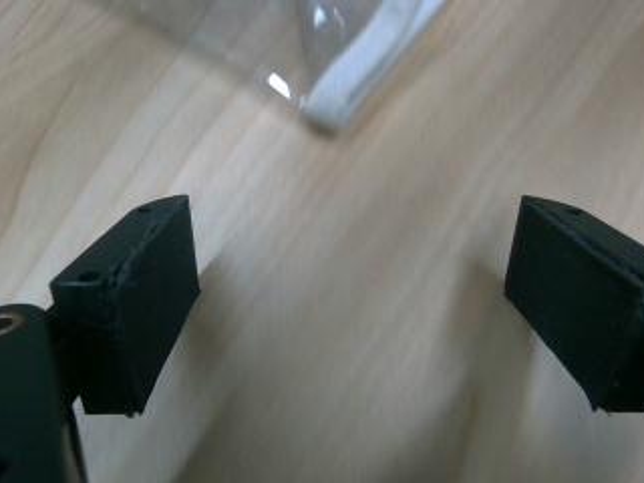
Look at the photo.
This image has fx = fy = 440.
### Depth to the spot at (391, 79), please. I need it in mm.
About 129 millimetres

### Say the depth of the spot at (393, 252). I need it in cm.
About 10.7 centimetres

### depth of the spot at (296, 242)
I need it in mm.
About 107 millimetres

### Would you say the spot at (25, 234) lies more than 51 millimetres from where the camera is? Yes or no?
Yes

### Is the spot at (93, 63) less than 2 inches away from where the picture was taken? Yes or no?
No

